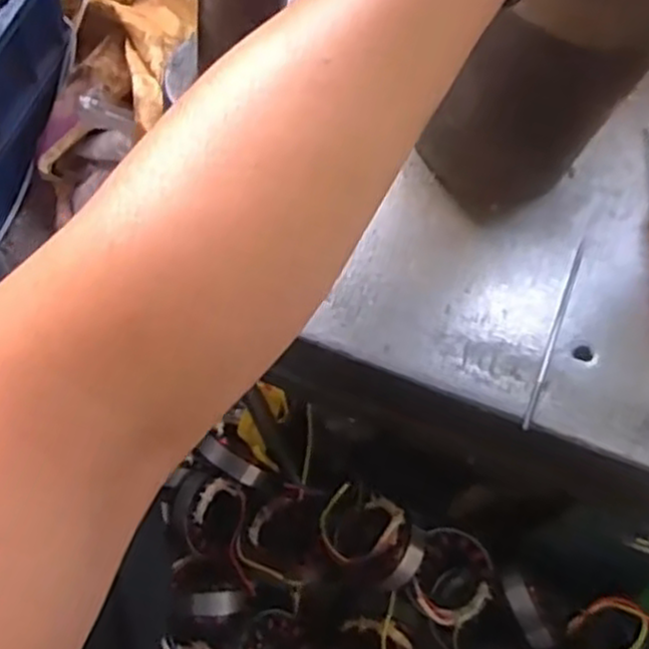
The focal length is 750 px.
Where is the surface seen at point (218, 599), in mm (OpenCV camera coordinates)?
(-110, 270, 777)

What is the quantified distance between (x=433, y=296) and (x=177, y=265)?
1.204 feet

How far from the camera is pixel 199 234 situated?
0.698ft

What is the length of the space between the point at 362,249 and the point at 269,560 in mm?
379

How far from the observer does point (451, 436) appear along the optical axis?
81.3cm

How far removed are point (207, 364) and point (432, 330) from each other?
1.125 feet

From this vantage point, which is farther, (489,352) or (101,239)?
(489,352)

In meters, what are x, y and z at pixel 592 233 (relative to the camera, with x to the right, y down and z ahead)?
(0.202, -0.073, 0.597)

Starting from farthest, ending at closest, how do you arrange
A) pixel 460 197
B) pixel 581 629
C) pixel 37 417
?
1. pixel 581 629
2. pixel 460 197
3. pixel 37 417

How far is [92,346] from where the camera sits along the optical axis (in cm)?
19.9

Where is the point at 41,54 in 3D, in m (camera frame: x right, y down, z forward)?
(-0.354, -0.338, 0.876)

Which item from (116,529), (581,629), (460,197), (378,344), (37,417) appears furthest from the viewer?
(581,629)

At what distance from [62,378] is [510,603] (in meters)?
0.682

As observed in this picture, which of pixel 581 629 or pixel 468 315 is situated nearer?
pixel 468 315

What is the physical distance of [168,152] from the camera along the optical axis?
223 mm

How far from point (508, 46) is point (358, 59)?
258mm

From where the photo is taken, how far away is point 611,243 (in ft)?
1.953

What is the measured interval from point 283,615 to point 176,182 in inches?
26.32

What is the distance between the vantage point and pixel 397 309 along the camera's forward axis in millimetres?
550

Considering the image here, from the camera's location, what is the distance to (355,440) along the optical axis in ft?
2.753

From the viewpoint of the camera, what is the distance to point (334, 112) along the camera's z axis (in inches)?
9.63

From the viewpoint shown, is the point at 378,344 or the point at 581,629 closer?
the point at 378,344

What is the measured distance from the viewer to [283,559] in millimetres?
791
